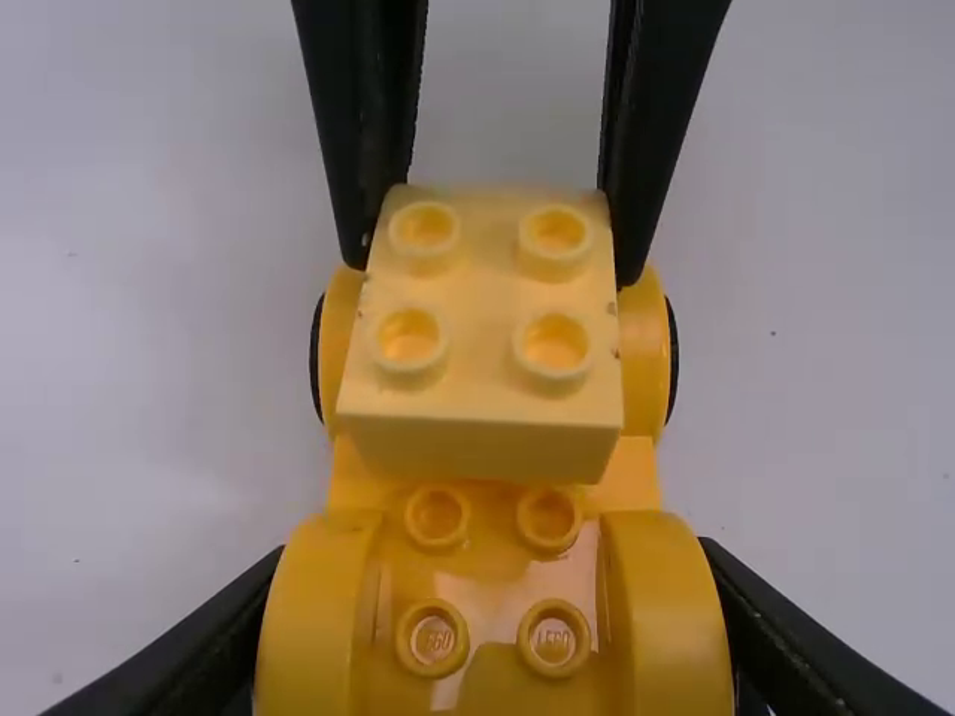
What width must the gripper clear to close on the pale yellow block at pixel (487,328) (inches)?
approx. 1.3 inches
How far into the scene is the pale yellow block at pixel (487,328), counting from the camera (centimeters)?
approx. 7.0 centimeters
